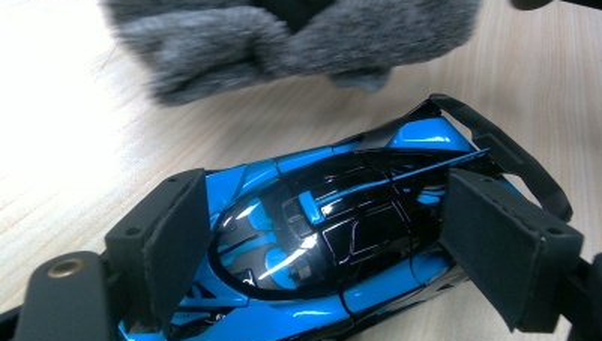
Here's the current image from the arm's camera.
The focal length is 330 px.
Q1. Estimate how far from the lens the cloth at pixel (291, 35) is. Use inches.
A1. 4.9 inches.

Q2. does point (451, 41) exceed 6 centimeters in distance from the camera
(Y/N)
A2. Y.

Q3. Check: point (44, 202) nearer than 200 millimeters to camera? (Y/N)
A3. Y.

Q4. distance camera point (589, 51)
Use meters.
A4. 0.260 meters.

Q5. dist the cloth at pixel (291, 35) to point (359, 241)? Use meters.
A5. 0.081 meters.

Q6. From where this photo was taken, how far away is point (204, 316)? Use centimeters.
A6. 8.5 centimeters.

